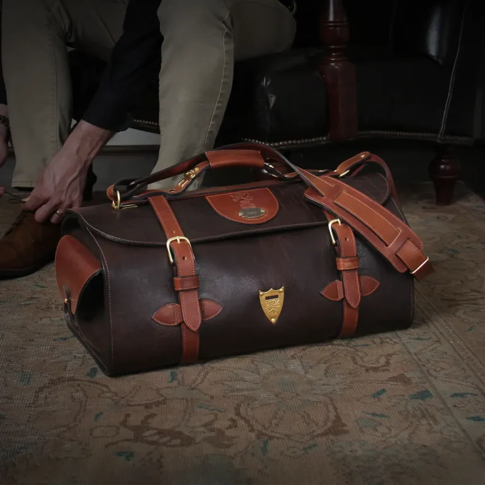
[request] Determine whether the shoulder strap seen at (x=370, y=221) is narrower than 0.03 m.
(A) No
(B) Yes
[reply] (A)
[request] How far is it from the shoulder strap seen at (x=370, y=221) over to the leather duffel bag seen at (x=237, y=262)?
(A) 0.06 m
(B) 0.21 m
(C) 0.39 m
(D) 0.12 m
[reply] (B)
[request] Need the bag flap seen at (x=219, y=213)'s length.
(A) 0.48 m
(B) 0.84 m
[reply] (A)
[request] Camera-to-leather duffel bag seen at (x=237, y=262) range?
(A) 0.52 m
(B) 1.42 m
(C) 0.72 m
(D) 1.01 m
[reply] (B)
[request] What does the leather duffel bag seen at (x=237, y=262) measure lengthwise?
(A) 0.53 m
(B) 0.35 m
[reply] (A)
